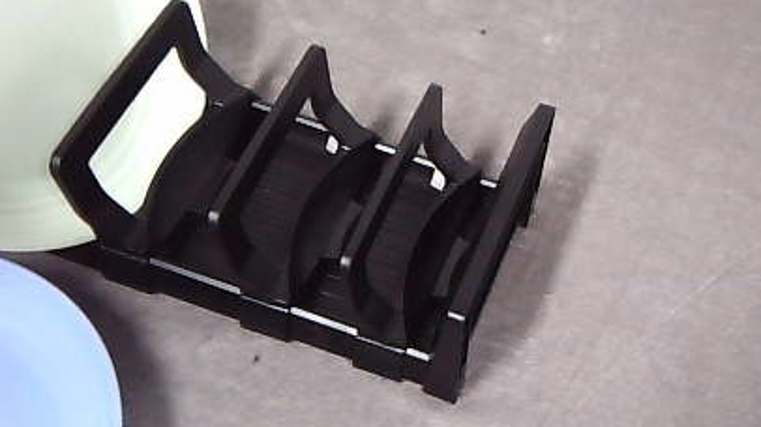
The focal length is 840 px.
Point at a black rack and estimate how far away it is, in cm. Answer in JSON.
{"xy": [353, 246], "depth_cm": 33.3}
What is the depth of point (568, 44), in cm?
49.9
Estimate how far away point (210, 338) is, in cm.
39.1
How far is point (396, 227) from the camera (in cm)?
40.7
